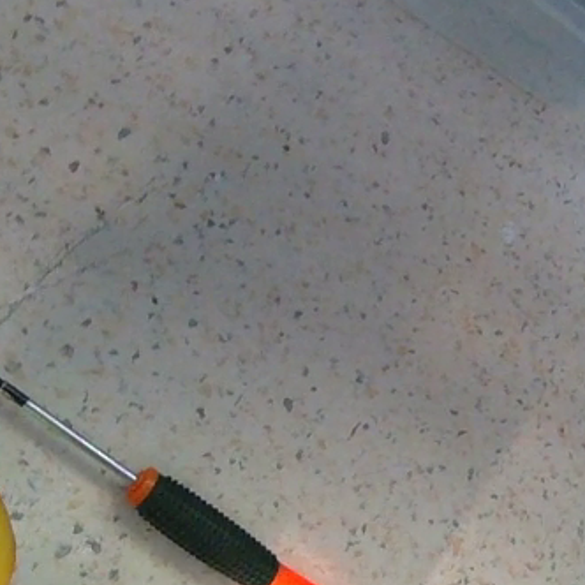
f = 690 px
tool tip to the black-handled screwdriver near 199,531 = 4 inches
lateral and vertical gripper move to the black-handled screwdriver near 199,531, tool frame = left 2 inches and down 3 inches
